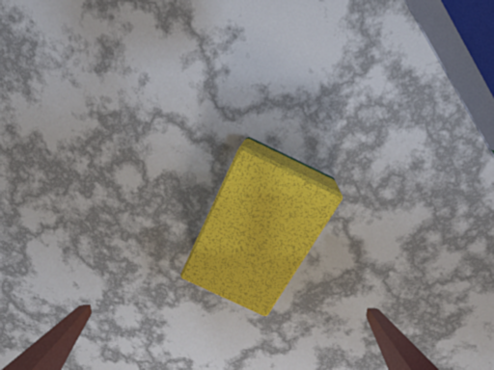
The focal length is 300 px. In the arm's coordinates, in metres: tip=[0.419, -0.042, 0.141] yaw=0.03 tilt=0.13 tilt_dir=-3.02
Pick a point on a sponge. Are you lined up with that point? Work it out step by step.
Sponge: at (260, 226)
Where the gripper would land: (251, 221)
Error right in the picture ≈ 0.006 m
Error up in the picture ≈ -0.003 m
Picture right, in the arm's axes = (cos(yaw), sin(yaw)) = (cos(0.03), sin(0.03)) = (1.000, 0.030)
Picture up, in the arm's axes = (-sin(yaw), cos(yaw)) = (-0.030, 1.000)
Move = error right × picture right + error up × picture up = 0.006 × (1.000, 0.030) + (-0.003) × (-0.030, 1.000) = (0.006, -0.003) m
Target = tip + move = (0.419, -0.042) + (0.006, -0.003) = (0.425, -0.045) m
Distance to move = √(0.006² + (-0.003)²) = 0.007 m
Lined up (within 0.02 m)? 0.007 < 0.02, so yes
